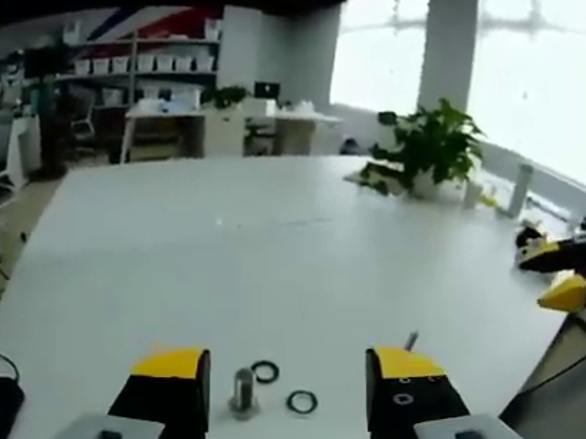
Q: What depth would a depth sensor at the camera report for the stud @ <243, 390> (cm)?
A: 25.5 cm
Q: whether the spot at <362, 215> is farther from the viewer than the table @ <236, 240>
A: Yep
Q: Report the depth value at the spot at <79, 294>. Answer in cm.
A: 38.9 cm
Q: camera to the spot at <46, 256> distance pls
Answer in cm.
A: 45.3 cm
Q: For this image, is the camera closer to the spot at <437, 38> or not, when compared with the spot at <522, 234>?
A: Nope
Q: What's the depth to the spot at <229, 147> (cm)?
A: 303.0 cm
